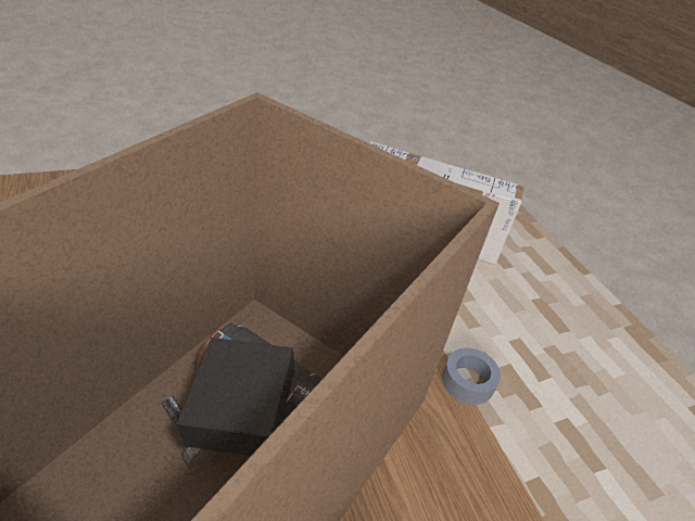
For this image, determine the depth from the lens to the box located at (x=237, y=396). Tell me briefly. It's 14.6 in away.
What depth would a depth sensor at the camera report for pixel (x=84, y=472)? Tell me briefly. Around 15.7 in.
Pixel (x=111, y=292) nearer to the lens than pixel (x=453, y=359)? yes
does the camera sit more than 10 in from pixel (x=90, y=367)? yes
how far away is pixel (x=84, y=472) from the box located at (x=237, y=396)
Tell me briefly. About 5.4 in.
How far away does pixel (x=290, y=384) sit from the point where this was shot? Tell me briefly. I'd say 16.2 in.
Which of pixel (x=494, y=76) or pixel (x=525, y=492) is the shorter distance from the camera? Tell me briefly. I'd say pixel (x=525, y=492).
